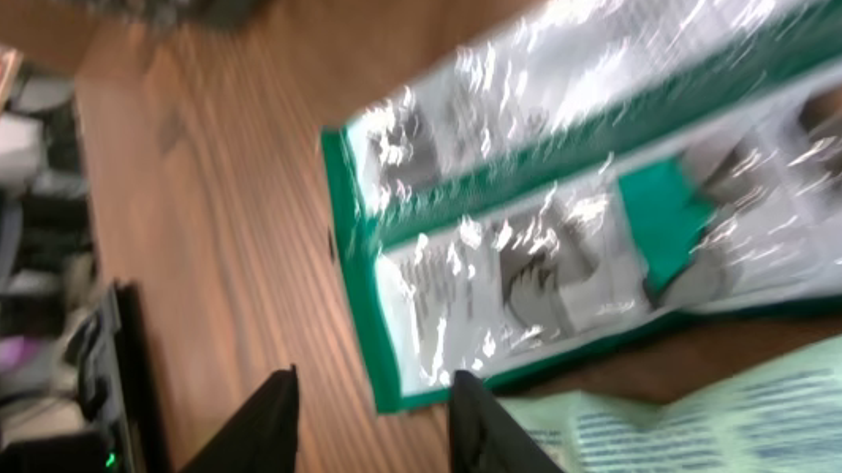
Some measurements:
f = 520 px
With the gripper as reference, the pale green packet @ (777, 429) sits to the right.
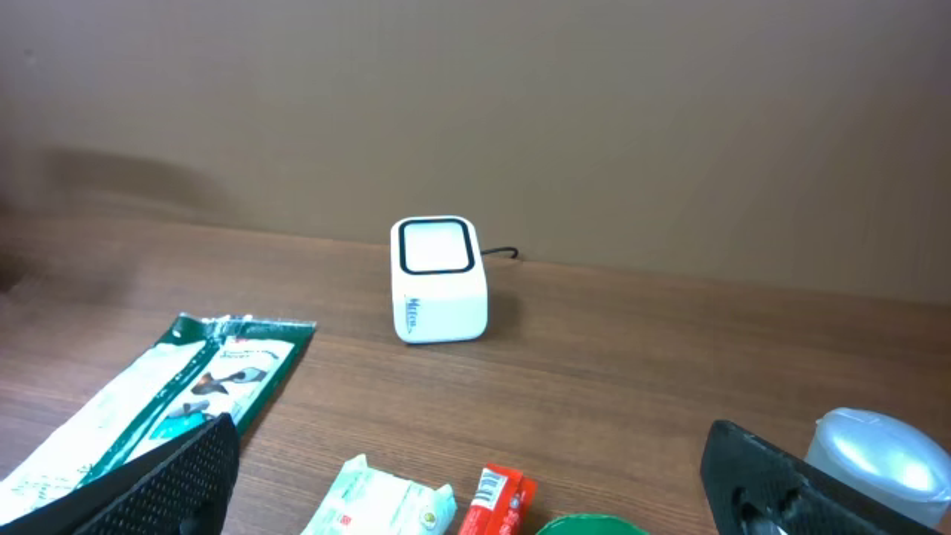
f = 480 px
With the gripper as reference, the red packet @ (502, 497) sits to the right.
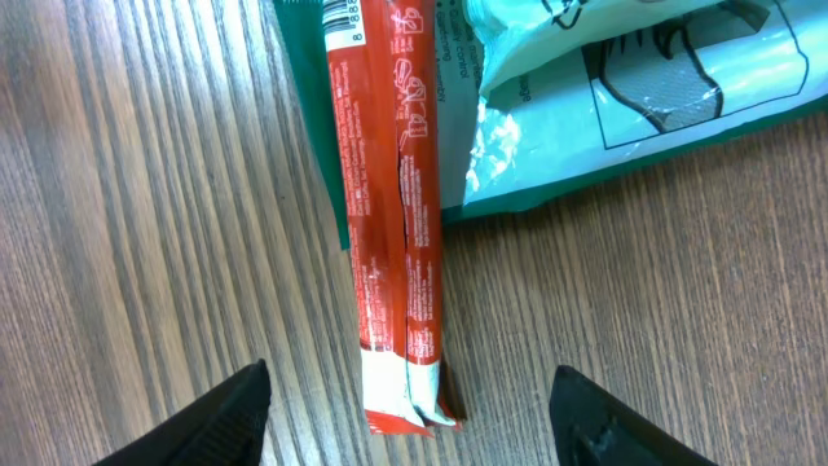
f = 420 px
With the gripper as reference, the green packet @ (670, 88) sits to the right.
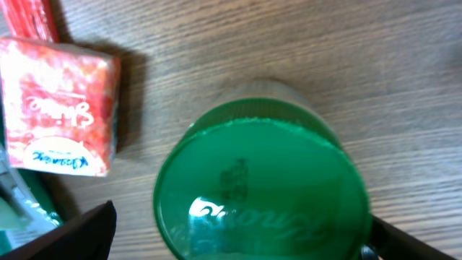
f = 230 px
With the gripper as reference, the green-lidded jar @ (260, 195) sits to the right.
